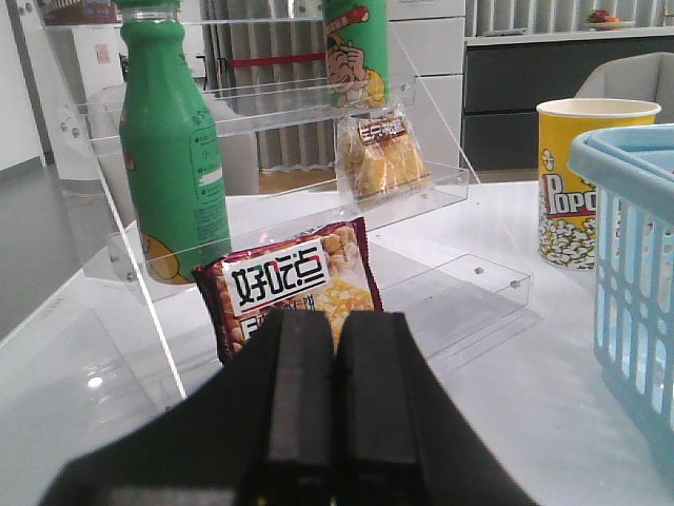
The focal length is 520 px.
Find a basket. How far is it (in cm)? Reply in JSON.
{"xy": [632, 264], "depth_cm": 33.8}
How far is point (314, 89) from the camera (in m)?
0.494
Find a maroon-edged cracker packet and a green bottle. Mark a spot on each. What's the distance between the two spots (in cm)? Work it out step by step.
Maroon-edged cracker packet: pixel (291, 291), depth ≈ 37.2 cm
Green bottle: pixel (173, 158), depth ≈ 35.0 cm
Difference across the image ≈ 12.1 cm
Depth difference = 37.2 - 35.0 = 2.2 cm
Straight-line distance = sqrt(difference across the image^2 + depth difference^2) = sqrt(12.1^2 + 2.2^2) = 12.3 cm
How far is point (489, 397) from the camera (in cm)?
40.0
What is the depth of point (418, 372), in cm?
9.2
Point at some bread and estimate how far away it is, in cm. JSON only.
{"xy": [382, 156], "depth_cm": 49.3}
